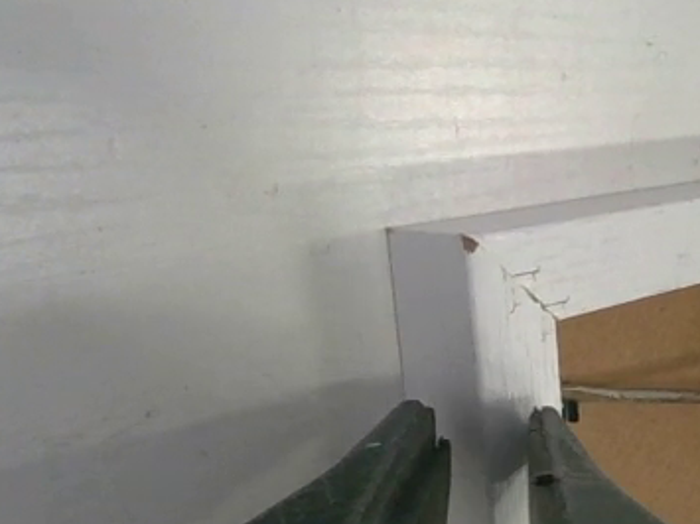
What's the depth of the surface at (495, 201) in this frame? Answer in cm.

17.0 centimetres

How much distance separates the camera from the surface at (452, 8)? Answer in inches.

6.4 inches

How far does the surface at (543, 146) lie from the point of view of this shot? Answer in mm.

176 millimetres

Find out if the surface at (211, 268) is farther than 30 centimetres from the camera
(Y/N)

N

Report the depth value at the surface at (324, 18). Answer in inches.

5.9 inches

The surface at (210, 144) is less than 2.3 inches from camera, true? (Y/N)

N

